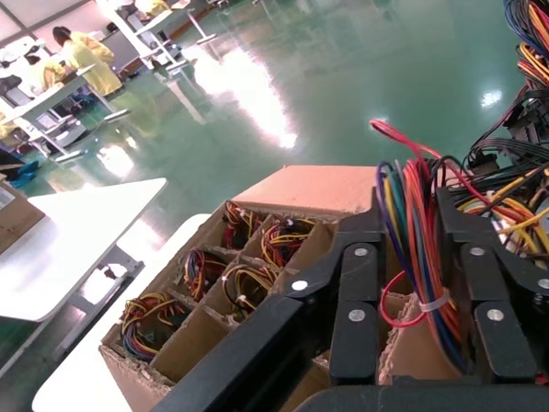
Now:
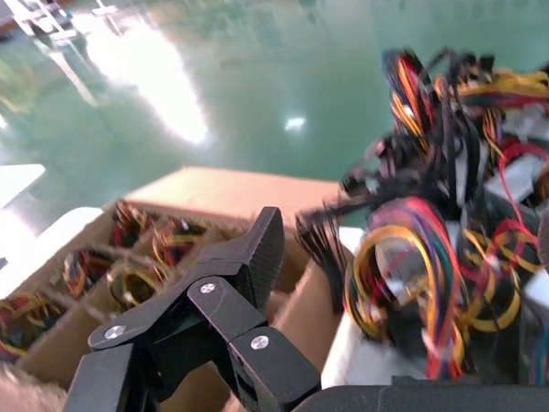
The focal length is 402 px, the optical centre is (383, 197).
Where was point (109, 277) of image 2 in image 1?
[224, 277]
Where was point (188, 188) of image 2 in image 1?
[291, 185]
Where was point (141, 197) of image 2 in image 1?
[247, 198]
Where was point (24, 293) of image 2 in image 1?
[153, 293]
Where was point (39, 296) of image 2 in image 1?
[165, 296]
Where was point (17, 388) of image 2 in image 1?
[151, 387]
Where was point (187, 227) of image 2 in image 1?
[292, 225]
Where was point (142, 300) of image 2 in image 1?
[255, 300]
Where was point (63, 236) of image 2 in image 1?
[184, 241]
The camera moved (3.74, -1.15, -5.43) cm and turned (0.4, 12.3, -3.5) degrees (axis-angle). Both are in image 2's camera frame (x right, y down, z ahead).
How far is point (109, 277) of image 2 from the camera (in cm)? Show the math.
In image 1: (224, 277)
Lens distortion: small
Without the rotation = (224, 277) rotated by (-0.4, -12.3, 3.5) degrees = (107, 276)
Parallax in x = 107 - 109 = -2 px, too small to triangulate
Estimated depth ~ 50.5 cm
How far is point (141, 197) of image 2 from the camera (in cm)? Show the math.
In image 1: (247, 198)
Lens distortion: small
Without the rotation = (247, 198) rotated by (-0.4, -12.3, 3.5) degrees = (142, 189)
Parallax in y = 189 - 197 = -8 px, too small to triangulate
Estimated depth ~ 61.1 cm
